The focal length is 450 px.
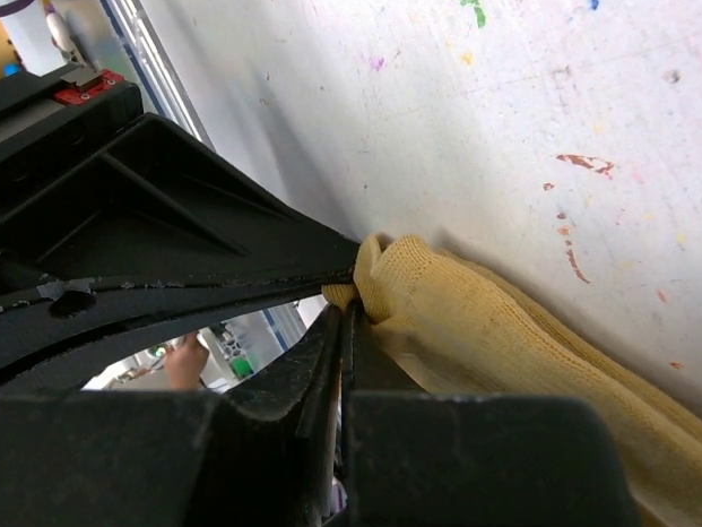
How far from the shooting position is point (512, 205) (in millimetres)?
82

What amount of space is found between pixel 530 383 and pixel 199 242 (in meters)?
0.096

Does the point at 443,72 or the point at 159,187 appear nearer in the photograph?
the point at 443,72

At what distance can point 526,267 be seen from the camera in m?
0.087

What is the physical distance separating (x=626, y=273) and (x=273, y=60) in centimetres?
11.8

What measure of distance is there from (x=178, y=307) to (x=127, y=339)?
0.057ft

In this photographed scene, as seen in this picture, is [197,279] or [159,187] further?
[159,187]

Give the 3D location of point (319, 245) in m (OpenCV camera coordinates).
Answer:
(-0.010, -0.006, 0.141)

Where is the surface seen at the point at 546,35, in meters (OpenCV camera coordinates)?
(0.027, -0.032, 0.061)

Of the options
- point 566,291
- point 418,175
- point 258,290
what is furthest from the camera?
point 258,290

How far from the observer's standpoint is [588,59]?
0.058 m

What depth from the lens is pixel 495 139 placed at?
0.255 ft

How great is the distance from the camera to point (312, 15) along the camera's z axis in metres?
0.108

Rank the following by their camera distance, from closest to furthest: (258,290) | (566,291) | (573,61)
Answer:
(573,61) < (566,291) < (258,290)

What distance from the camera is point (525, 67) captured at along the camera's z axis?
66 millimetres

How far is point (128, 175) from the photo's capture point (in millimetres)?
125

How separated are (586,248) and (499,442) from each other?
0.171 ft

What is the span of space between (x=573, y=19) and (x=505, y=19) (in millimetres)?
11

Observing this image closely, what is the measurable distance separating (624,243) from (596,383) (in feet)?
0.085

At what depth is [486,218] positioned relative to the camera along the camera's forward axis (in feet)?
0.295

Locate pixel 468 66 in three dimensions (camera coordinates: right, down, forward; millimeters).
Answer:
(20, -34, 75)

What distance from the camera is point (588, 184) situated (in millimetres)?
67

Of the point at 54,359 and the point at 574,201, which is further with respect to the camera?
the point at 54,359
